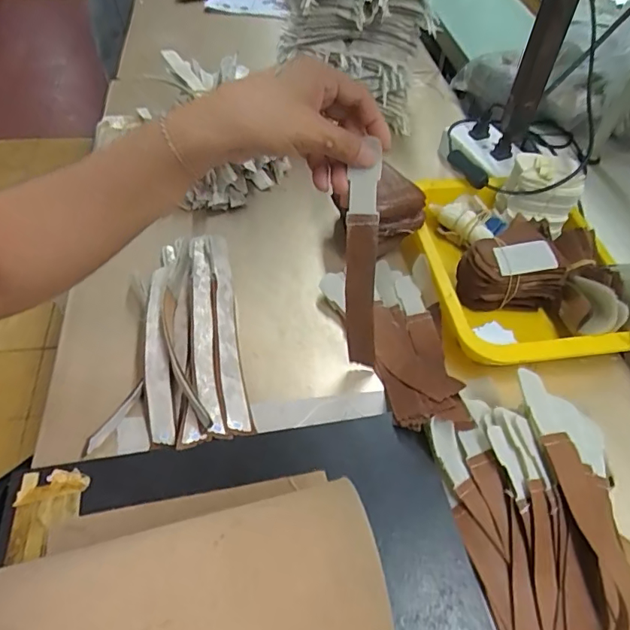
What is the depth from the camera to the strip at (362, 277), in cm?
41.5
